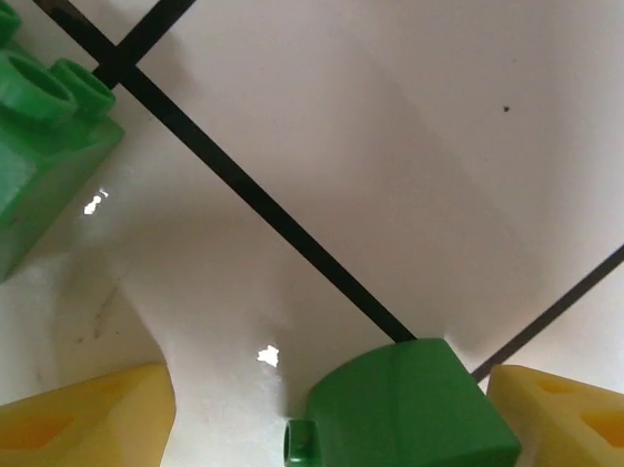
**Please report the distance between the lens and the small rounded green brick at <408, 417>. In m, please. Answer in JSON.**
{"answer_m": 0.078}

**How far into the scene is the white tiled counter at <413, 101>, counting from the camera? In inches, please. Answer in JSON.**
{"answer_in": 3.1}

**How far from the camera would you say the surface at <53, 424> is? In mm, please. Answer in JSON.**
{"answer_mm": 72}

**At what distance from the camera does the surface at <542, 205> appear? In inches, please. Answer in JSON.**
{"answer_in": 3.6}

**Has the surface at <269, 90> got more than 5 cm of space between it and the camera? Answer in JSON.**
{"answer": true}

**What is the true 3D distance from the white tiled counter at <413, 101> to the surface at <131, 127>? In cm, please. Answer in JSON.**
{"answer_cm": 5.0}

